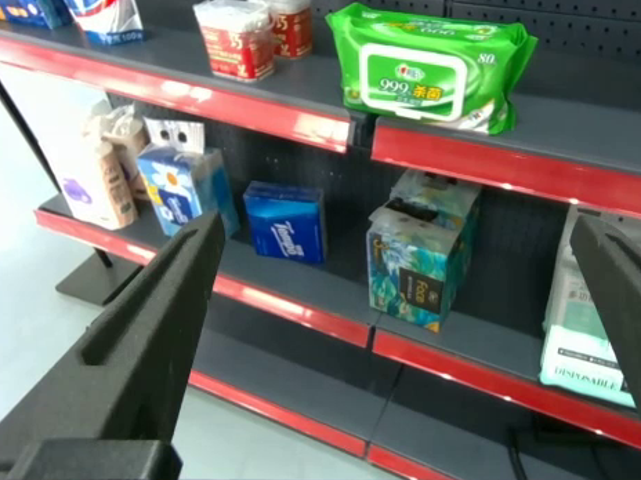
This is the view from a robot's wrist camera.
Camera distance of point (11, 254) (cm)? 163.4
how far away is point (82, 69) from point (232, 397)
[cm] 74.8
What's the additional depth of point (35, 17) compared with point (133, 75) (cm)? 13.4
